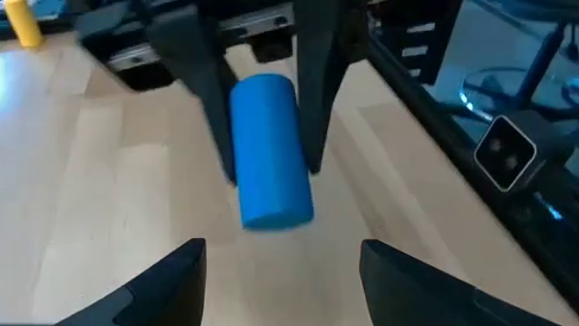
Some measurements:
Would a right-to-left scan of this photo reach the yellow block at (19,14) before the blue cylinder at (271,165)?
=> no
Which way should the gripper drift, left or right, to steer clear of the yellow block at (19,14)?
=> right
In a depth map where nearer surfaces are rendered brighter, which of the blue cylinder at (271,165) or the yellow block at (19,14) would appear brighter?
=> the blue cylinder
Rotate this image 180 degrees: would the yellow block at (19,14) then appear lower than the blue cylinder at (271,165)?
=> yes
